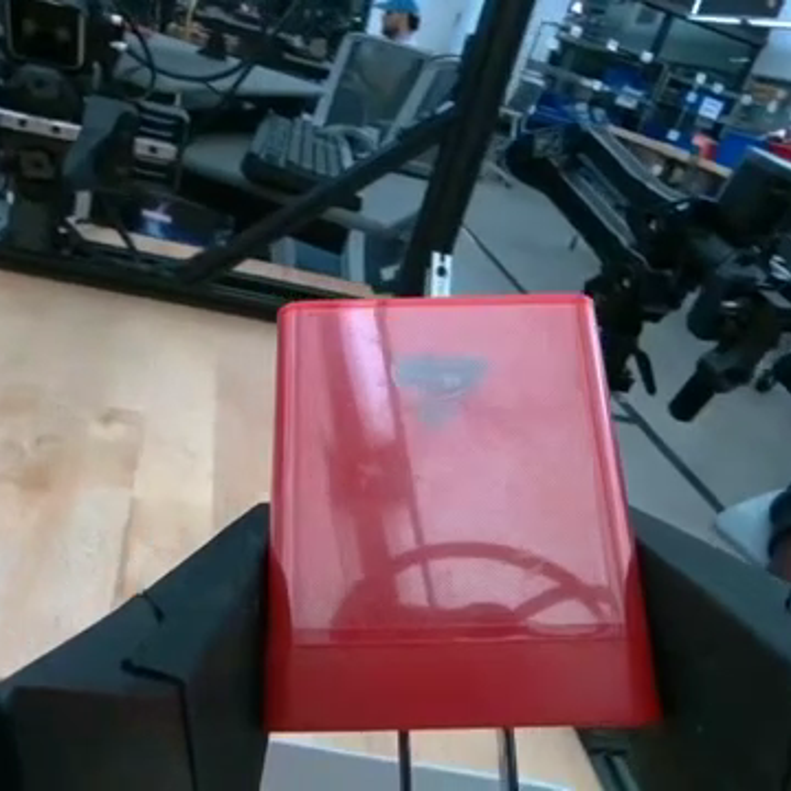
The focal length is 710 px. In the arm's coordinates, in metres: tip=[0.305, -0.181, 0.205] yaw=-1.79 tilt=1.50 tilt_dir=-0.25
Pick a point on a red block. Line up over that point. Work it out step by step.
Red block: pixel (451, 510)
Going straight down, the gripper lands at: (436, 527)
Gap right in the image ≈ -0.005 m, ignoring height (the point only appears right of the landing spot because of the viewpoint)
Gap up in the image ≈ -0.018 m, ignoring height (the point only appears above the landing spot because of the viewpoint)
Image right, in the arm's axes = (cos(yaw), sin(yaw)) = (cos(-1.79), sin(-1.79)) = (-0.217, -0.976)
Image up, in the arm's axes = (-sin(yaw), cos(yaw)) = (0.976, -0.217)
Move = gap right × image right + gap up × image up = -0.005 × (-0.217, -0.976) + (-0.018) × (0.976, -0.217) = (-0.016, 0.009) m
New position = tip + move = (0.305, -0.181) + (-0.016, 0.009) = (0.289, -0.172) m
Length of the move = √((-0.016)² + 0.009²) = 0.018 m
Lined up to begin with (within 0.02 m)? 0.018 < 0.02, so yes
